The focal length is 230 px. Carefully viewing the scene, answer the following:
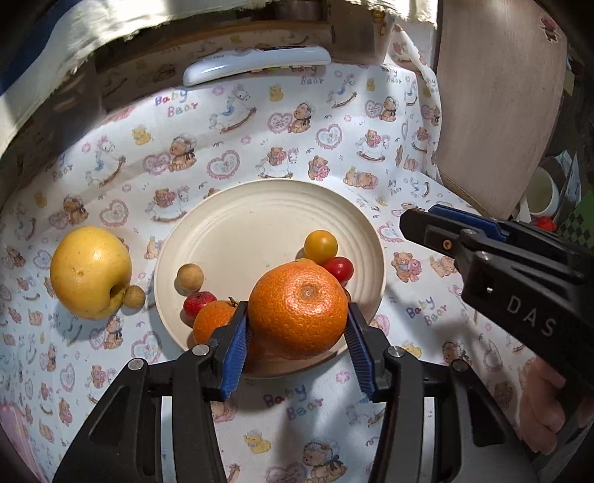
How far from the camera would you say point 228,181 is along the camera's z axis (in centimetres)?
23.7

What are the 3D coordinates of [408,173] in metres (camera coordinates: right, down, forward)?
(0.188, -0.124, 0.334)

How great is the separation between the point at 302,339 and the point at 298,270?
3.2cm

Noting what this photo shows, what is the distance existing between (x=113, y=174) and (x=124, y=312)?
0.441 ft

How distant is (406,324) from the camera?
16.4 cm

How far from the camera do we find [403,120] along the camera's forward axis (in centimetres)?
26.6

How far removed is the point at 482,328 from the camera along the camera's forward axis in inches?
5.92

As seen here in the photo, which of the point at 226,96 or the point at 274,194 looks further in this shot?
the point at 274,194

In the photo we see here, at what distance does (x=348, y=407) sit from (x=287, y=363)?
5.6 cm

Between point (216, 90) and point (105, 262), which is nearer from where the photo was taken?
point (105, 262)

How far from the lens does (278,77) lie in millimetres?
173

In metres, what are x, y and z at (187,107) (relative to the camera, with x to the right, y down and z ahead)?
(-0.095, -0.122, 0.155)

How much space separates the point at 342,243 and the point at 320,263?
4.0 centimetres

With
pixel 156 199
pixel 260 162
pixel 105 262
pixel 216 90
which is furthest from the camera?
pixel 260 162

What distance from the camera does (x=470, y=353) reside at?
13.8 cm

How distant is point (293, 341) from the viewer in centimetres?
9.0

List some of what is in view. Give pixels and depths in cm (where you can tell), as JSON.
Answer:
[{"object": "white remote", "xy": [256, 63], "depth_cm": 14.9}, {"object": "yellow apple", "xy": [91, 273]}, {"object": "yellow cherry tomato", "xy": [320, 246], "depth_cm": 18.1}, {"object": "large orange", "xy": [298, 310], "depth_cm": 9.2}, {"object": "smaller orange", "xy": [214, 320], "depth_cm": 12.4}, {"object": "cream plate", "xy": [260, 208], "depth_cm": 23.7}]

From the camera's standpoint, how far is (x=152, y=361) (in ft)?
0.481
